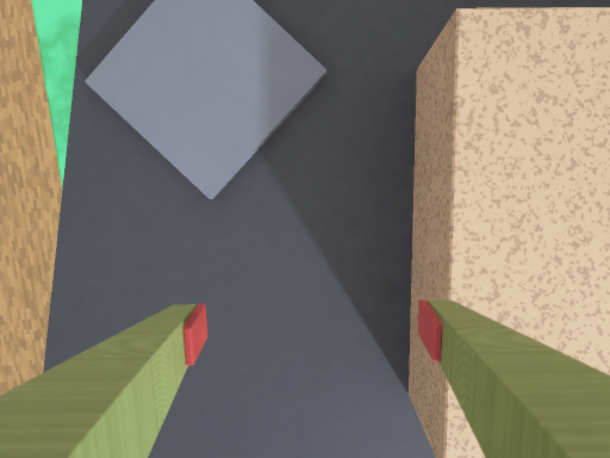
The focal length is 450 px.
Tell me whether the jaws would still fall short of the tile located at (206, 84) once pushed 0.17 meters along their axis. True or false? false
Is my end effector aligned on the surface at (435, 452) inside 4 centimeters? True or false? false
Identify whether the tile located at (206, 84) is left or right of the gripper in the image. left
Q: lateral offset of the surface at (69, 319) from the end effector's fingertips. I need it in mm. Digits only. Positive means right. -129
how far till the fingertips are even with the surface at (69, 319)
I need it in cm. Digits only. 9.4
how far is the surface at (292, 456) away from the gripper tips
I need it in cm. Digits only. 13.6
